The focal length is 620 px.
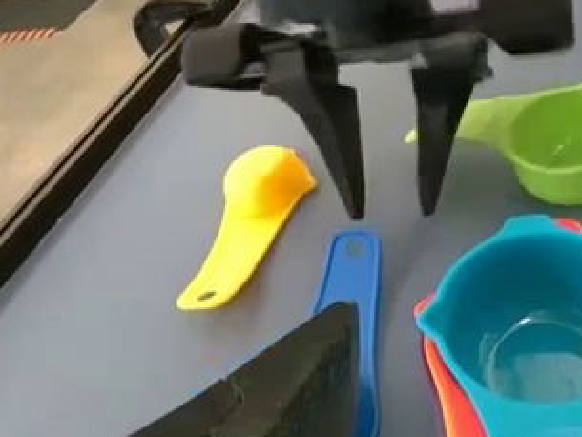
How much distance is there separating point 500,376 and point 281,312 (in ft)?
0.427

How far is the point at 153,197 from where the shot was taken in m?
0.437

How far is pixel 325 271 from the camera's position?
322mm

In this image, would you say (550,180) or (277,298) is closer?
(550,180)

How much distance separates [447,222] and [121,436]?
0.612ft

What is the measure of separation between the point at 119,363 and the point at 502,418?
226mm

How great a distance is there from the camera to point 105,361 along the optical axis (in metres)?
0.344

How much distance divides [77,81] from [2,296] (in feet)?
8.676

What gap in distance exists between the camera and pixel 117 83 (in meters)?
2.730

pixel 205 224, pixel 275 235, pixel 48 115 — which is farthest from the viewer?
pixel 48 115

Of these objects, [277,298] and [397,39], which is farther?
[277,298]

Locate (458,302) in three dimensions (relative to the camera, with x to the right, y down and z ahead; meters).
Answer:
(0.058, 0.029, 0.208)

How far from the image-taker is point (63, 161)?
1.597 ft

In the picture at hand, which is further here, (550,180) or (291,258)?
(291,258)

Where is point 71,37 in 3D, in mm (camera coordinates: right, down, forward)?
(-1042, -886, 3279)

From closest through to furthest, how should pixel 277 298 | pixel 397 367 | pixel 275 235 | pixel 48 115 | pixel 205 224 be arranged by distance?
pixel 397 367 < pixel 277 298 < pixel 275 235 < pixel 205 224 < pixel 48 115

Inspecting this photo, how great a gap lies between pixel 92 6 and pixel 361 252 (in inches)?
138.77

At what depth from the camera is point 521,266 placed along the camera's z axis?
0.703 ft

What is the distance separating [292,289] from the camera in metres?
0.328

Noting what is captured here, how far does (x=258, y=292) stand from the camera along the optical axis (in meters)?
0.335

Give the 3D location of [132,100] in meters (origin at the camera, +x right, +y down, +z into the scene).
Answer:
(-0.121, -0.094, 0.523)

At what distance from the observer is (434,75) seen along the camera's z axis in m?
0.267

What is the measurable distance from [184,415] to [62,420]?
11.21 inches
